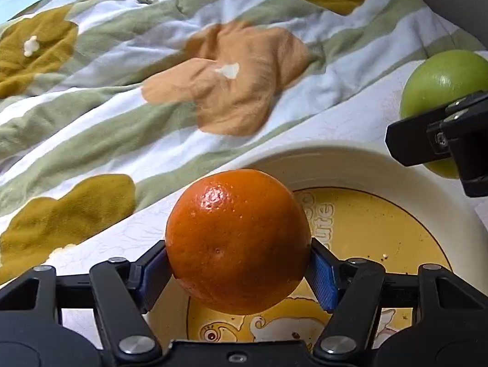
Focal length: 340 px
Q: Starting at the bowl seen at [366, 205] in the picture, would you move down or up to reach the apple? Answer in JSON.
A: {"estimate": "up"}
Q: The bowl seen at [366, 205] stays put; if you carried the big orange seen at [236, 238] there, would you move it right or left across the image? Answer in JSON.
A: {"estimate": "right"}
Q: Toward which side of the frame must the apple be moved to get to the big orange seen at [236, 238]? Say left or right. Answer in JSON.
A: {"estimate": "left"}
